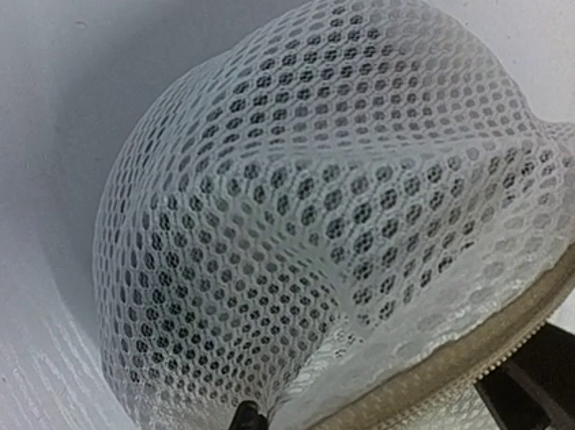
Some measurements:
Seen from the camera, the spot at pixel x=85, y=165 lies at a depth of 14.6 cm.
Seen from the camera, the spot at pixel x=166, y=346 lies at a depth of 11.4 cm.
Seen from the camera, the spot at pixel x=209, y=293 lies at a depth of 10.7 cm.
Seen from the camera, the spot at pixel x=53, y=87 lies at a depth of 13.7 cm.
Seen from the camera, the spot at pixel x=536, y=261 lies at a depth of 6.9 cm.
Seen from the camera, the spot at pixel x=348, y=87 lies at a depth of 10.5 cm.
